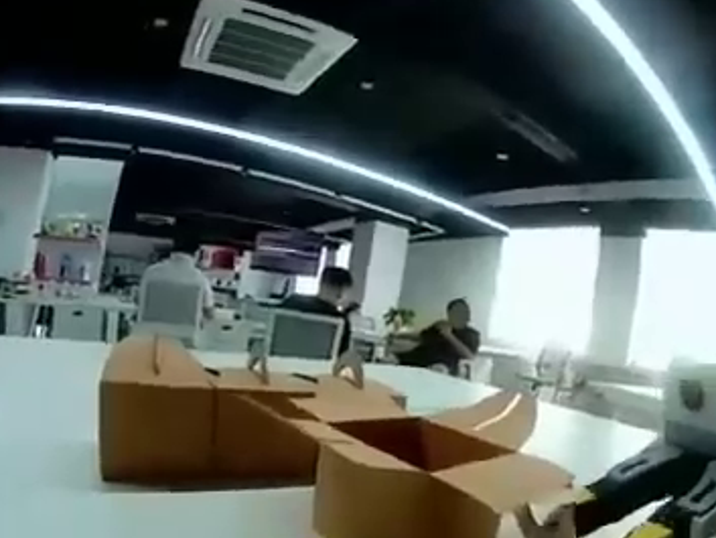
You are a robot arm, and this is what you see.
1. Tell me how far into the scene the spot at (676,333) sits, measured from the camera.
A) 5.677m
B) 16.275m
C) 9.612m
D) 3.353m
D) 3.353m
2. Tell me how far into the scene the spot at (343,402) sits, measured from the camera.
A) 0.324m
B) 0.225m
A) 0.324m
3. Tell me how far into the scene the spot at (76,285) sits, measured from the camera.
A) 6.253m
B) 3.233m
B) 3.233m
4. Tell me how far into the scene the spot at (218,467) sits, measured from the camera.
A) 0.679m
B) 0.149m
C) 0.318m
C) 0.318m
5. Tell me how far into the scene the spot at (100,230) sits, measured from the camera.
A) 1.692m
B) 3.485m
B) 3.485m
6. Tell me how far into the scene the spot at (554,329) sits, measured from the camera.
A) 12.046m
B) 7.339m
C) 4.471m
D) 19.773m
C) 4.471m
